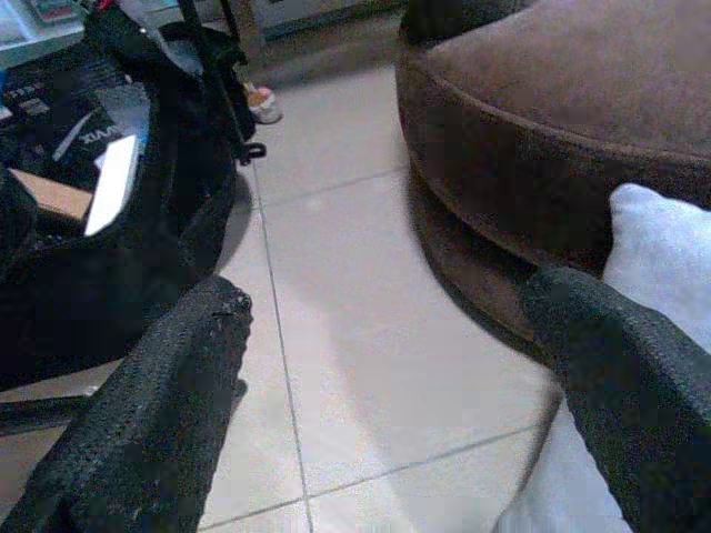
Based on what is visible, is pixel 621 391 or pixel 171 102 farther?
pixel 171 102

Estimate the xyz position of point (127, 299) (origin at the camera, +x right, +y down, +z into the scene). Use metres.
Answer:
(-0.315, 0.048, 0.608)

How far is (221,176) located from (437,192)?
432 millimetres

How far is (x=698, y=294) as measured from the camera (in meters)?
0.276

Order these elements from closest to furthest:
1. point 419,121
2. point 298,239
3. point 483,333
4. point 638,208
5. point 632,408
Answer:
1. point 632,408
2. point 638,208
3. point 419,121
4. point 483,333
5. point 298,239

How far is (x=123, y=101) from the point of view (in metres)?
0.822

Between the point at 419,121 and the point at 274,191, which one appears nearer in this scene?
the point at 419,121

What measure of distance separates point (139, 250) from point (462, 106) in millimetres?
445

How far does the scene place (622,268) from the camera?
31.2 cm

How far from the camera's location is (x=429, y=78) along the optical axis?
0.447 metres

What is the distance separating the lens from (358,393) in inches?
23.72

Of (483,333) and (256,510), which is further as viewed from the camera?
(483,333)

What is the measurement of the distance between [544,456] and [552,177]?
9.29 inches

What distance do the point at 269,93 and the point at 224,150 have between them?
0.995 ft

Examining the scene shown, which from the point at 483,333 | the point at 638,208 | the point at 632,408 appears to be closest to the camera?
the point at 632,408

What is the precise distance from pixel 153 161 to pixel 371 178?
0.406 metres

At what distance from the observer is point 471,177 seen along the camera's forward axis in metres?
0.438

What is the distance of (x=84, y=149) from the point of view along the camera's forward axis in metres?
0.873

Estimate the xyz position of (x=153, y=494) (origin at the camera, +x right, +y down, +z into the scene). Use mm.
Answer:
(-28, 32, 61)

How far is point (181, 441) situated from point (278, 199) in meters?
0.859

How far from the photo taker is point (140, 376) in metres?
0.064

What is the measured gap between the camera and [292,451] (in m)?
0.566

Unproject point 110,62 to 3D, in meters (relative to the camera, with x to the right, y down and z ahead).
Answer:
(-0.438, -0.359, 0.786)
